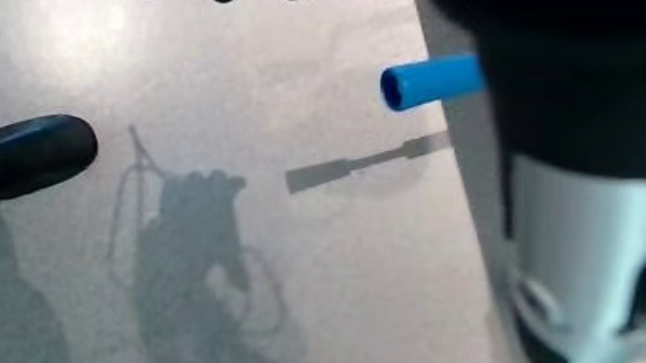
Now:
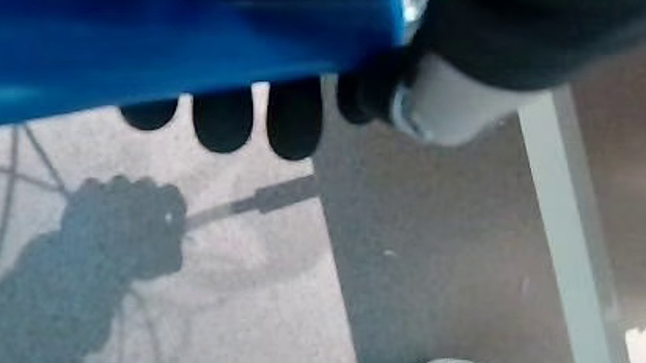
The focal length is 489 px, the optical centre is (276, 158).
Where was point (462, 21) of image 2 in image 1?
on the gripper
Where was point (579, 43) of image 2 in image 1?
on the gripper
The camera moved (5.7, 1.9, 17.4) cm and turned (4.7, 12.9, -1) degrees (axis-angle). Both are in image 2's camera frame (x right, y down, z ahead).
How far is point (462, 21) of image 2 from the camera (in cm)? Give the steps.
Match in image 1: it moves with the camera, so can't triangulate
Depth by eye ≈ 7.7 cm
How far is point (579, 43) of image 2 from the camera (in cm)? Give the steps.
Match in image 1: it moves with the camera, so can't triangulate
Depth by eye ≈ 7.0 cm
